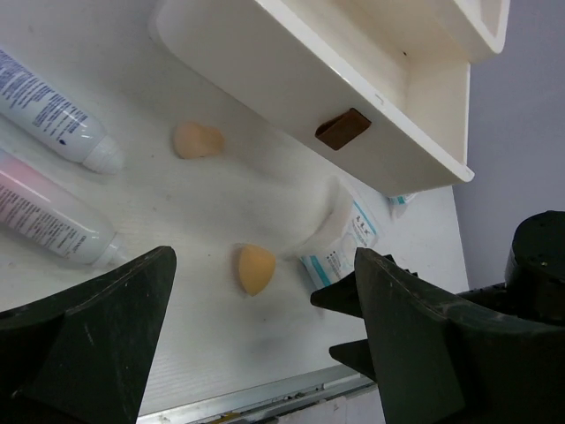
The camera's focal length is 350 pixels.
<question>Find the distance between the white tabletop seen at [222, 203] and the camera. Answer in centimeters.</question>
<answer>The camera is 39.7 cm from the white tabletop seen at [222, 203].</answer>
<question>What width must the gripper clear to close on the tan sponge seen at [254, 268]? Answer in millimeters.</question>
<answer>About 37 mm.</answer>
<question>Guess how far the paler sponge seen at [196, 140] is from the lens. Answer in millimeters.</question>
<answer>Close to 354 mm.</answer>
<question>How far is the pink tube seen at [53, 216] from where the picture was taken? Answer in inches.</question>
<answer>Approximately 10.1 in.</answer>
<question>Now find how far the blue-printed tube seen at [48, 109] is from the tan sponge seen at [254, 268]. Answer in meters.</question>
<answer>Straight line: 0.231 m.</answer>
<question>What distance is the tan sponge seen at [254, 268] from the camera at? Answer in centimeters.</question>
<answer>Estimated at 37.0 cm.</answer>
